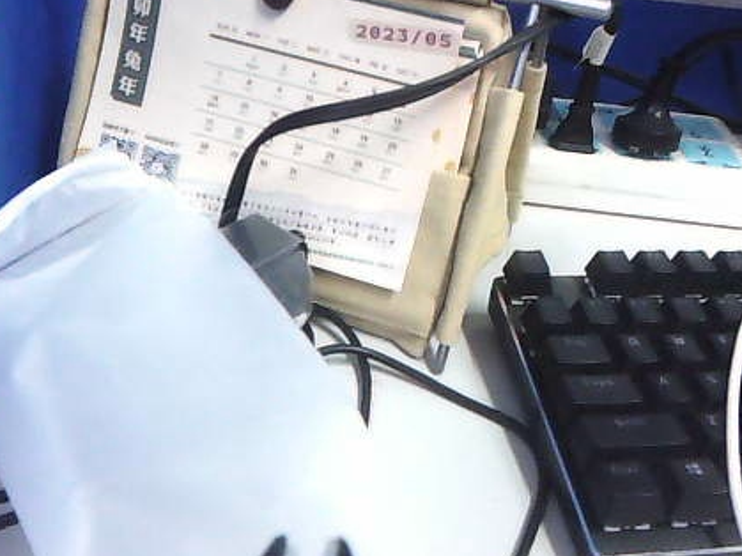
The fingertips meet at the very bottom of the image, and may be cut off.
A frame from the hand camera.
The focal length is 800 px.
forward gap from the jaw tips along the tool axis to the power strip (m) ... 0.353
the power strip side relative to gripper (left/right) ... right
